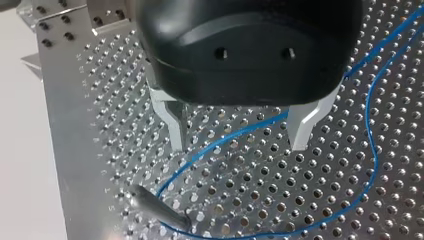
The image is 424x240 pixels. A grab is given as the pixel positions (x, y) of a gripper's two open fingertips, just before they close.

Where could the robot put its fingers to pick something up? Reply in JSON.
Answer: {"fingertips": [[188, 152], [204, 171]]}

